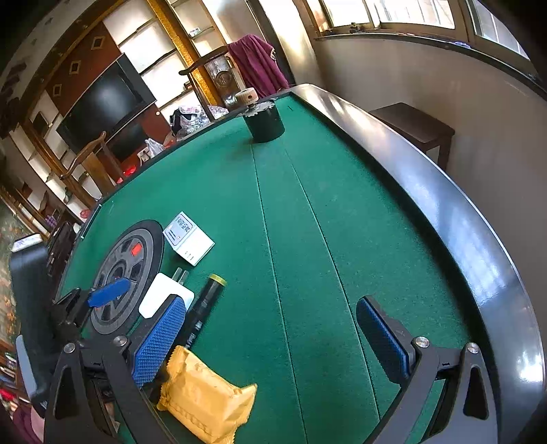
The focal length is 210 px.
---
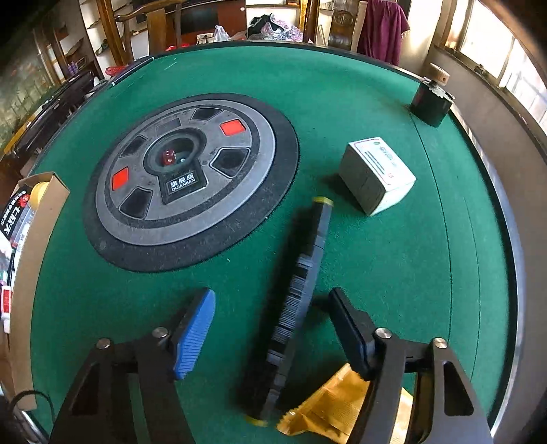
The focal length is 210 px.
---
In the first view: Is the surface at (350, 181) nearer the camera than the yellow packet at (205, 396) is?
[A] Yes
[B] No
[B] No
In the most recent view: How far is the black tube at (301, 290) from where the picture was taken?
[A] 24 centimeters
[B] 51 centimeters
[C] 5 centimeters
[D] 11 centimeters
[D] 11 centimeters
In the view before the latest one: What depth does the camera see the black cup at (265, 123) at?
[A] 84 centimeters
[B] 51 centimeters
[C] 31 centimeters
[C] 31 centimeters
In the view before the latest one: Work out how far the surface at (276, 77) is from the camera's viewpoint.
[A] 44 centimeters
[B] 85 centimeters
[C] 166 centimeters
[B] 85 centimeters
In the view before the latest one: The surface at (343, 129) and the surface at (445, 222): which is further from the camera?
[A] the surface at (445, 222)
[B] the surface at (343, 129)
[B] the surface at (343, 129)
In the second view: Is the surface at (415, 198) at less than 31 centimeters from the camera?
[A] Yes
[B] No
[A] Yes
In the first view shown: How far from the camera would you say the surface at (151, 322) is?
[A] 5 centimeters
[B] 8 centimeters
[B] 8 centimeters
